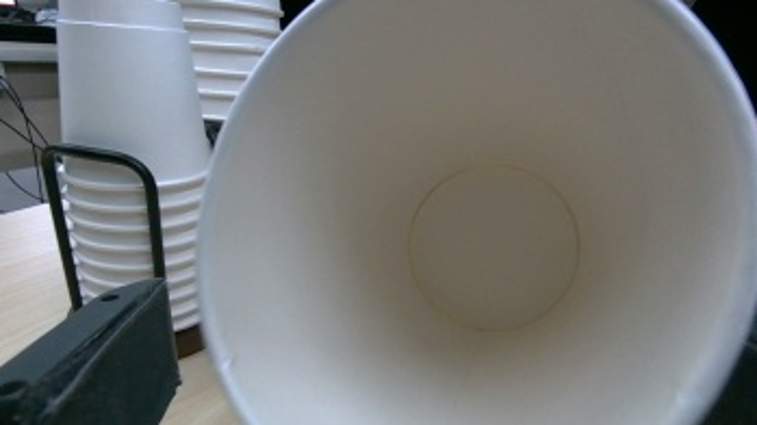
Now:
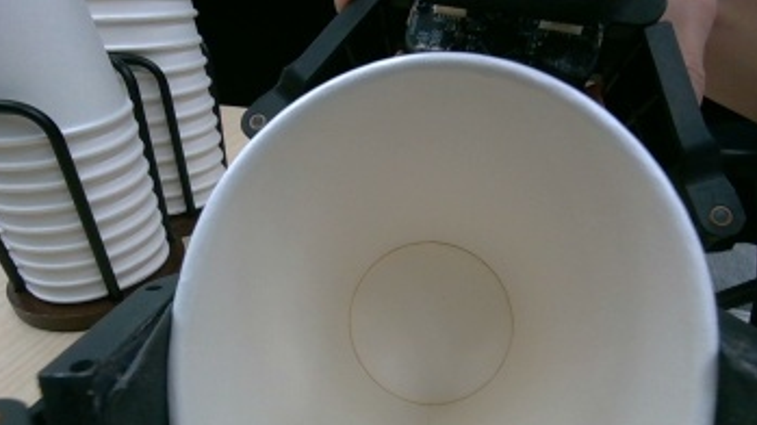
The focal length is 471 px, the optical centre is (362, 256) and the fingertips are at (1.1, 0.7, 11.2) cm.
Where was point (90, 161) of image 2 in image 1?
[173, 212]
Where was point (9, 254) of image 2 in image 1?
[79, 285]
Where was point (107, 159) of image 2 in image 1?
[188, 211]
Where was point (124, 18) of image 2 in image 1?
[222, 94]
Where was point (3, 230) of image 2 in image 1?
[80, 263]
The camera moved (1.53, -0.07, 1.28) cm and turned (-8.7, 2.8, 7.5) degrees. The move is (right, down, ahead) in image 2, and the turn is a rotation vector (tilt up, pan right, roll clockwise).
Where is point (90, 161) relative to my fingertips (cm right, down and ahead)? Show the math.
Same point in image 1: (173, 212)
Lens distortion: small
Corrected for the turn = (173, 212) rotated by (8.7, -2.8, -7.5) degrees = (132, 165)
Shift in x = 132 - 90 = 42 px
Pixels from centre = 132 - 362 = -230 px
Depth = (focal length * move right - pixels from centre * move ahead) / shift = (471 * 1.53 - (-230) * 1.28) / 42 = (720.63 - (-294.4)) / 42 = 1015.03 / 42 = 24.2 cm
Right of the camera ~ -14.1 cm
Down from the camera ~ -4.9 cm
From the fingertips = (right, down, depth) - fingertips = (-14.1, -4.9, 24.2) - (1.1, 0.7, 11.2) = (-15.2, -5.6, 13.0) cm
Would the fingertips close on that exact spot? no
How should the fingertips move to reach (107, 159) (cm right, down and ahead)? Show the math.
Same point in image 1: (188, 211)
Lens distortion: small
Corrected for the turn = (188, 211) rotated by (8.7, -2.8, -7.5) degrees = (148, 162)
Shift in x = 148 - 107 = 41 px
Pixels from centre = 148 - 362 = -214 px
Depth = (focal length * move right - pixels from centre * move ahead) / shift = (471 * 1.53 - (-214) * 1.28) / 41 = (720.63 - (-273.92)) / 41 = 994.55 / 41 = 24.3 cm
Right of the camera = (x - centre x) * depth / focal length = (107 - 362) * 24.3 / 471 = -13.2 cm
Down from the camera = (y - centre y) * depth / focal length = (159 - 256) * 24.3 / 471 = -5.0 cm
From the fingertips = (right, down, depth) - fingertips = (-13.2, -5.0, 24.3) - (1.1, 0.7, 11.2) = (-14.3, -5.7, 13.1) cm
Would the fingertips close on that exact spot? no
